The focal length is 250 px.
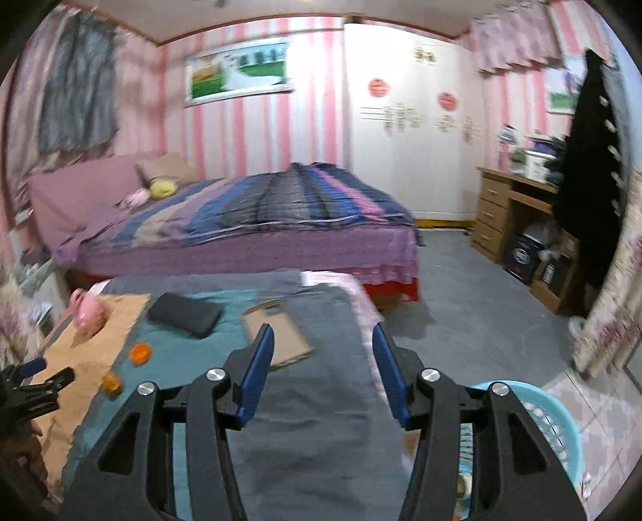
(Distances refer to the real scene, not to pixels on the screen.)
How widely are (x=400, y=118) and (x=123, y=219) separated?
2374mm

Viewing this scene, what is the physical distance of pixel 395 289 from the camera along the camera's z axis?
3.488 ft

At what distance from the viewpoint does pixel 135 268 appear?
3.090 feet

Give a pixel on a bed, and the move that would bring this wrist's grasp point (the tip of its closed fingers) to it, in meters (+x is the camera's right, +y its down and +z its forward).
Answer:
[240,224], offset (-0.328, -0.195, 0.826)

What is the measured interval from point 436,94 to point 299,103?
1.50 meters

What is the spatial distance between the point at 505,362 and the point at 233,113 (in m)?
3.21

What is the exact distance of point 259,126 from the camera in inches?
96.05

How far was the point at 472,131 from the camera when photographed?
6.569 feet

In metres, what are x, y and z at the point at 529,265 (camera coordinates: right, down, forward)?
(1.488, 0.018, 1.308)

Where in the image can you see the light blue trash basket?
(557, 425)

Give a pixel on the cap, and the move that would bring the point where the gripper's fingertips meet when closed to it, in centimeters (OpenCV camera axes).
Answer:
(140, 353), offset (-30.8, 11.6, 18.7)

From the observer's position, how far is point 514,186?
1368mm

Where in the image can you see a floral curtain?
(610, 304)

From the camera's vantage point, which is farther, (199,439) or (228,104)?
(228,104)

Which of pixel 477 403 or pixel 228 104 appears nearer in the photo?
pixel 477 403

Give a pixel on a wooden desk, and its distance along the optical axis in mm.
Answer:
(517, 216), 1452 mm

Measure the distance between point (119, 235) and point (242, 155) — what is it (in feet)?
6.42

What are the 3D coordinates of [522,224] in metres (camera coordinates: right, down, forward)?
(1.588, -0.310, 1.465)

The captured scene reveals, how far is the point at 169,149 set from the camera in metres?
2.41

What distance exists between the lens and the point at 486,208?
5.624 feet

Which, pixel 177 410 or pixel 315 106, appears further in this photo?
pixel 315 106

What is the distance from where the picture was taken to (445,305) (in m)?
1.23
